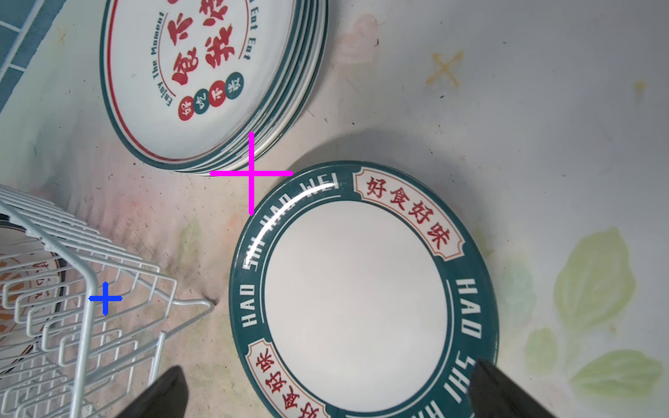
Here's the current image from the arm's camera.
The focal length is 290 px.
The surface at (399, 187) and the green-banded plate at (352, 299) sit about eight centimetres from each other.
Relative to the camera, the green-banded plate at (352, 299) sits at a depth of twenty centimetres.
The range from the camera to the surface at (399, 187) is eighteen centimetres.
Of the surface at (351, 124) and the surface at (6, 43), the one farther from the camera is the surface at (6, 43).
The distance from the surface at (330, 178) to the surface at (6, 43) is fifty-six centimetres.
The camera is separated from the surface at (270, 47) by nineteen centimetres.
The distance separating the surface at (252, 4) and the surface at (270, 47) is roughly four centimetres.
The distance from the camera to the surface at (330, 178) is twenty centimetres.
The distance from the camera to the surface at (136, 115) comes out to twenty-four centimetres.
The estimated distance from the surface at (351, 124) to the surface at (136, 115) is eighteen centimetres.
